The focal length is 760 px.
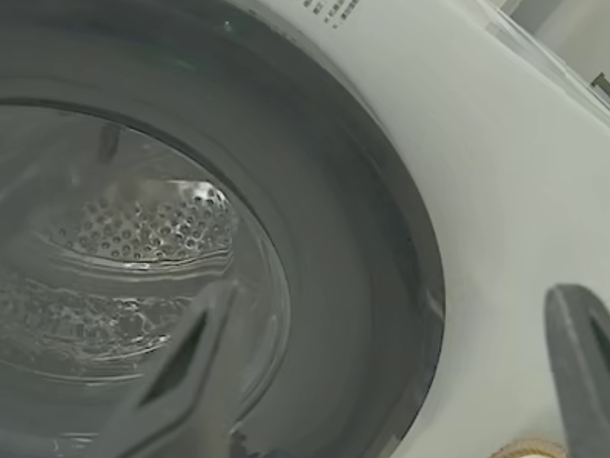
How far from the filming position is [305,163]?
402 millimetres

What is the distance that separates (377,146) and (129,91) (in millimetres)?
127

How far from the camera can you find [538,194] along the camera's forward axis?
0.464m

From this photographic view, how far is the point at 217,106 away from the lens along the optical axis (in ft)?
1.276

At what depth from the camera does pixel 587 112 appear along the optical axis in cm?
44.0

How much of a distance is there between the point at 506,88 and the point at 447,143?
0.045 meters

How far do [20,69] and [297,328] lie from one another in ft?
0.707

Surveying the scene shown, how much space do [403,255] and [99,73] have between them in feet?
0.608

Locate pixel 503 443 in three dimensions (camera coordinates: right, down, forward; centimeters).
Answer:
(15.5, 16.8, 57.4)

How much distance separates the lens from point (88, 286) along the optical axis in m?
0.537

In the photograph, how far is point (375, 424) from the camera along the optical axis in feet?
1.627

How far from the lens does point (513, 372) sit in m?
0.538

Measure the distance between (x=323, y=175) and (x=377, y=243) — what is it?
0.052 meters

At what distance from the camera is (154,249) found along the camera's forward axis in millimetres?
521

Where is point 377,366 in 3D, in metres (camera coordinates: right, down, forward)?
(0.045, 0.086, 0.471)

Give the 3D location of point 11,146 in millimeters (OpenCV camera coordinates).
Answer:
(-169, -47, 453)

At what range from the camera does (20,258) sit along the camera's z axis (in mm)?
515

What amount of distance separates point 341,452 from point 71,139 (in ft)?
0.871
